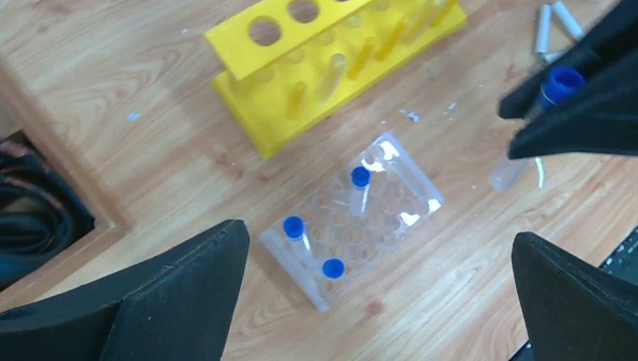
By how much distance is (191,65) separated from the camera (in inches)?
15.56

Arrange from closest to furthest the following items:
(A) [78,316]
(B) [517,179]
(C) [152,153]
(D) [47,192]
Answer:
(A) [78,316], (D) [47,192], (C) [152,153], (B) [517,179]

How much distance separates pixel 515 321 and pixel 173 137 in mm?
333

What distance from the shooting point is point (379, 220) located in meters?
0.389

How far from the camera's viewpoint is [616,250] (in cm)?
42.4

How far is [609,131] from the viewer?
0.172m

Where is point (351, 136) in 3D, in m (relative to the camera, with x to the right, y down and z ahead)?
(0.029, -0.038, 0.405)

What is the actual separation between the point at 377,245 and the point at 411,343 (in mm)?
88

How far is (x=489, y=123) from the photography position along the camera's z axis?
1.394 ft

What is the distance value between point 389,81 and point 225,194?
174mm

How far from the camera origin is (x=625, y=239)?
0.427m

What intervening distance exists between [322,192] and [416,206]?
0.083m

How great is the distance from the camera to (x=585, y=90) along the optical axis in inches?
6.39

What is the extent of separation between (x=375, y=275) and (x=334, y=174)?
9.3 centimetres

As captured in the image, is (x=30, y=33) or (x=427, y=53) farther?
(x=427, y=53)

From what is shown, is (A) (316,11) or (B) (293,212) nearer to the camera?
(A) (316,11)

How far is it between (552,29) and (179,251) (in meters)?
0.466

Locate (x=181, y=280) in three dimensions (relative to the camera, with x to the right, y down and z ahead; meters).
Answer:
(-0.030, 0.022, 0.107)

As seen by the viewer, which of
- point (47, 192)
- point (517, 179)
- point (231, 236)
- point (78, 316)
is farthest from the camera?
point (517, 179)

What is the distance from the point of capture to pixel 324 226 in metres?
0.381

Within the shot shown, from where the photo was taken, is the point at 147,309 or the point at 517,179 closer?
the point at 147,309

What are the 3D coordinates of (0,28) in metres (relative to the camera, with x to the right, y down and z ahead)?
(-0.239, -0.115, 0.380)

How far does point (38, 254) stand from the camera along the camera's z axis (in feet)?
1.015
